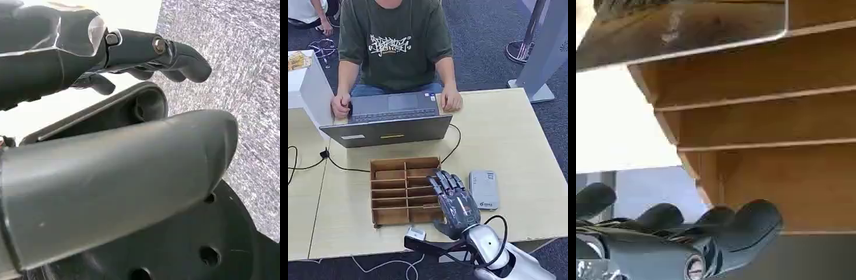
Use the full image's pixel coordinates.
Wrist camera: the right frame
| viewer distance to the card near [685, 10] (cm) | 11.3 |
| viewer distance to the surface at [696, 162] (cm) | 20.9 |
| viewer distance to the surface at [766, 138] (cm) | 18.4 |
